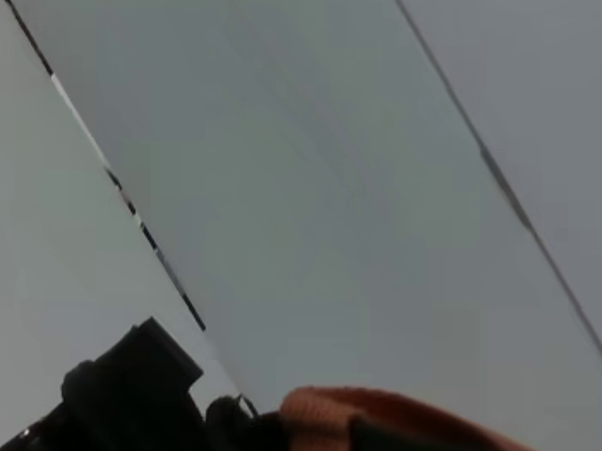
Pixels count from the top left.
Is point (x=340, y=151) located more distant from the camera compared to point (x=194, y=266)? No
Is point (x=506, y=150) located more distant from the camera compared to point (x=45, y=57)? No
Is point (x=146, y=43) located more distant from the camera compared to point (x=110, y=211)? No
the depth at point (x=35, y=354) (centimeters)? 82.3 centimetres
